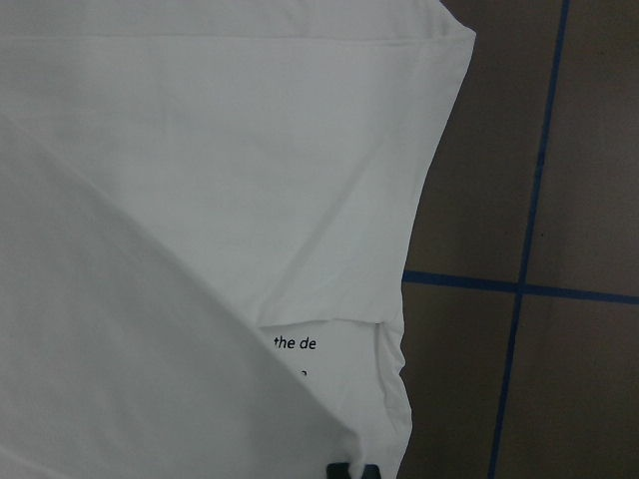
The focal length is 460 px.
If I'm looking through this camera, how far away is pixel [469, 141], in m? Roughly 0.413 m from the viewpoint.
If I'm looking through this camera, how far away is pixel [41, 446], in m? Roughly 0.227 m from the viewpoint.
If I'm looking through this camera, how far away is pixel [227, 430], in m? Roughly 0.214 m from the viewpoint.
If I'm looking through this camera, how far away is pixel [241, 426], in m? Roughly 0.213 m from the viewpoint.
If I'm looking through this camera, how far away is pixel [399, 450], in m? Roughly 0.391 m from the viewpoint.
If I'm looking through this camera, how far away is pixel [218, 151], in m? Roughly 0.296 m from the viewpoint.
